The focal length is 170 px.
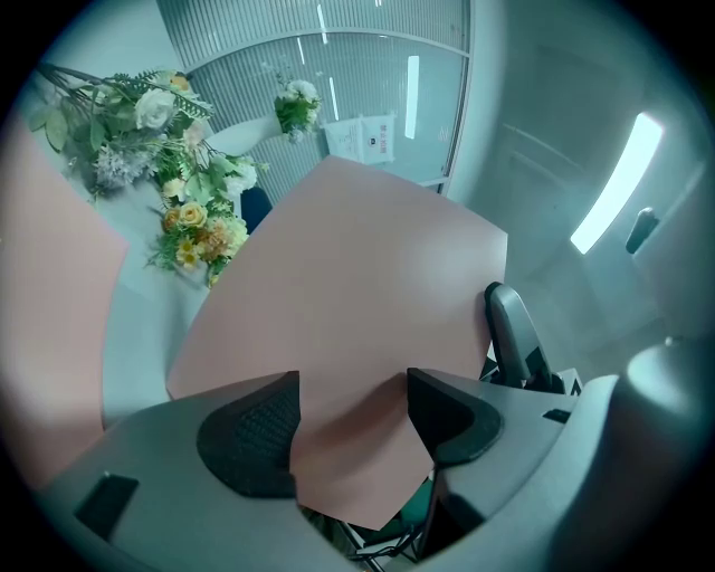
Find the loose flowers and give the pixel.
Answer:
(184,211)

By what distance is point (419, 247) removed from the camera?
0.12 metres

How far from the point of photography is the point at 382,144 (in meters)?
0.94

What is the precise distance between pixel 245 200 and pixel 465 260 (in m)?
0.96

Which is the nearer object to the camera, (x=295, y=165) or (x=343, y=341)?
(x=343, y=341)

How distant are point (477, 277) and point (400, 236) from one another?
74mm

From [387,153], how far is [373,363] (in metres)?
1.38

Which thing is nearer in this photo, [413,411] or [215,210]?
[413,411]

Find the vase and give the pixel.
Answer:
[256, 132]

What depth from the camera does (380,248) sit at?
4.41 inches

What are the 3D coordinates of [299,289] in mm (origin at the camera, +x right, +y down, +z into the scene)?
(-35, 0, 103)

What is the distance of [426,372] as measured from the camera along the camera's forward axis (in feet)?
0.26

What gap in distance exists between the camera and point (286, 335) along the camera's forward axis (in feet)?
0.32

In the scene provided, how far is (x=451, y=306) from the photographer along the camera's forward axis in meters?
0.11

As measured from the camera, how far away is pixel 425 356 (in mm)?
96

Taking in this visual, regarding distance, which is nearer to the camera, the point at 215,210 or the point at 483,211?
the point at 215,210

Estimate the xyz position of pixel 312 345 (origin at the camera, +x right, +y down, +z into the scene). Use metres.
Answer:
(-0.025, 0.033, 0.096)

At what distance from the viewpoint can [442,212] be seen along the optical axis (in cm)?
13.8

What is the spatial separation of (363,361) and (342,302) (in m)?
0.04
